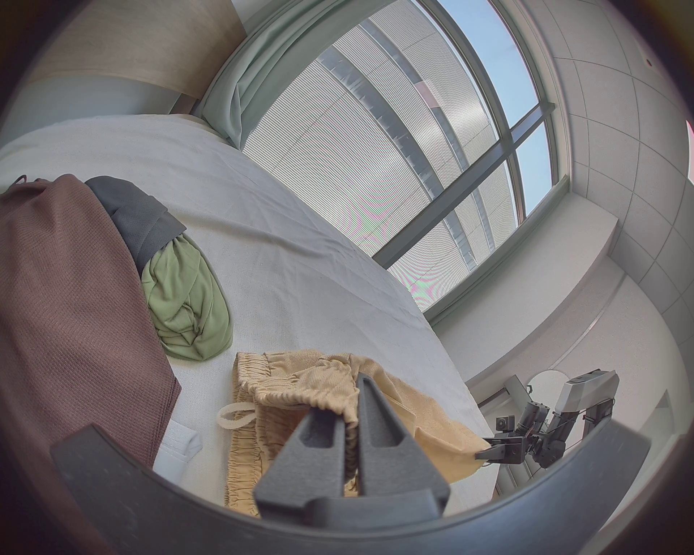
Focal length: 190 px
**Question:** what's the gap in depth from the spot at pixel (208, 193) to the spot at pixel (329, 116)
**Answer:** Roughly 49.8 centimeters

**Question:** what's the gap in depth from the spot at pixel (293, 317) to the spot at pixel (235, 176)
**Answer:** Roughly 20.1 centimeters

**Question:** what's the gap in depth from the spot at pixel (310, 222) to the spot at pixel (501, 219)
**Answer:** Roughly 78.5 centimeters

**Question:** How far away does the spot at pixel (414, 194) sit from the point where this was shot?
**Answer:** Roughly 130.7 centimeters

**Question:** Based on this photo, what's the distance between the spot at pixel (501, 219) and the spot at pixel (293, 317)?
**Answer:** Roughly 226.3 centimeters

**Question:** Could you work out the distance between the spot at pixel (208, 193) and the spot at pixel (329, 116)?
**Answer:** Roughly 88.3 centimeters

